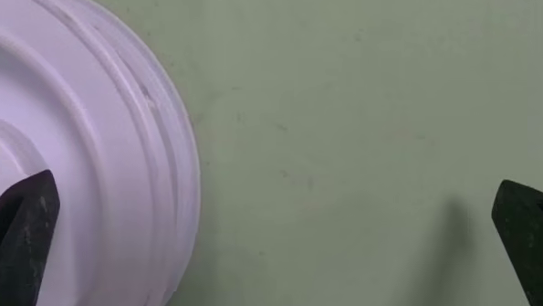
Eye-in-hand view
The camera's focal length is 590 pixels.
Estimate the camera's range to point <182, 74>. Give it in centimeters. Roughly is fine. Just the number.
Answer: 15
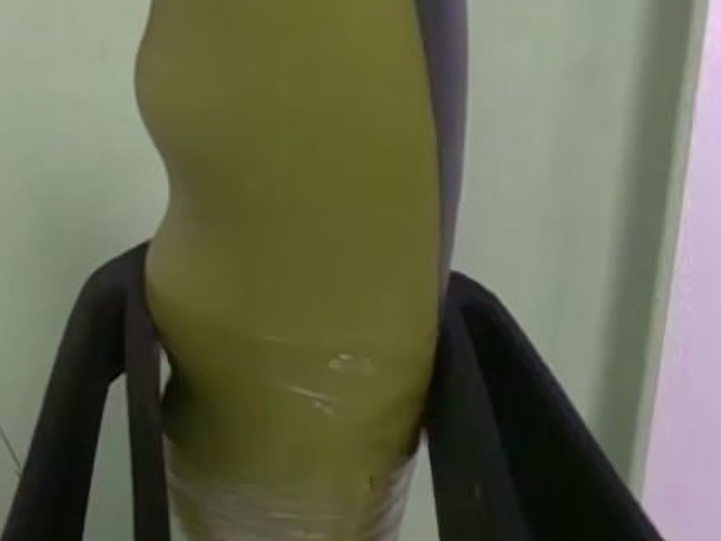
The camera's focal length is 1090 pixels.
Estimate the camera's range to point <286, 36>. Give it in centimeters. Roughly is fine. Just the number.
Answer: 8
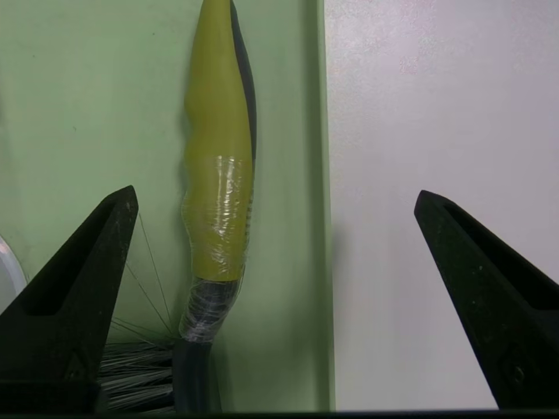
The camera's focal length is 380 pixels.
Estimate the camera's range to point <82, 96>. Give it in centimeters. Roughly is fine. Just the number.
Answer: 16
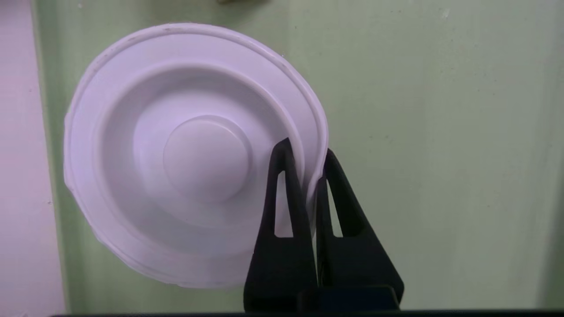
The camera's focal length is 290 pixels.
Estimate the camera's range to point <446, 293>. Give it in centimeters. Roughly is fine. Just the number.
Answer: 15
